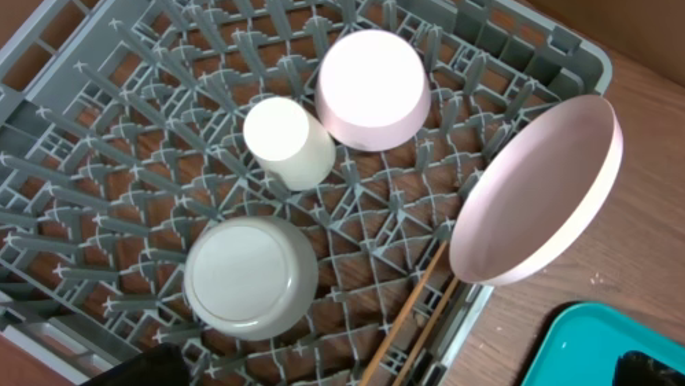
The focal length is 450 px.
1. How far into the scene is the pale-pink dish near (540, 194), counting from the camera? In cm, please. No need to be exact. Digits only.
39
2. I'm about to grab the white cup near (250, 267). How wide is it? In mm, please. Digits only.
112
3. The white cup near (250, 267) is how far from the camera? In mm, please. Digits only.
377
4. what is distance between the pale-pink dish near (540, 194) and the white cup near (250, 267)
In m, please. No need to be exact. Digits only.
0.26
